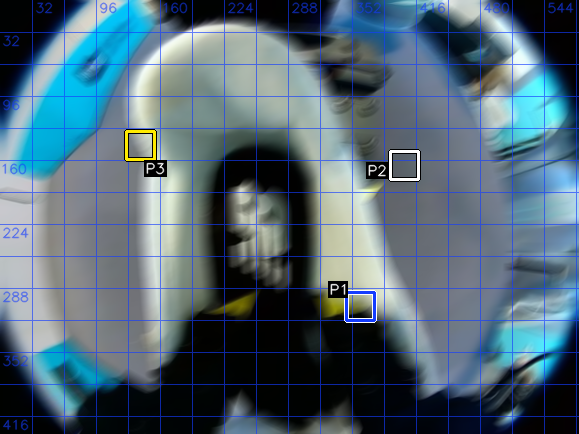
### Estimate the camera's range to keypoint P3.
Keypoint P3 lies at roughly 15.0 cm from the camera.

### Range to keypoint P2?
The depth of keypoint P2 is 14.8 cm.

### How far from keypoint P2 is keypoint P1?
Straight-line distance, keypoint P1 to keypoint P2: 13.7 cm.

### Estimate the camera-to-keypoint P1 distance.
From where the picture was taken, keypoint P1 is about 7.7 cm away.

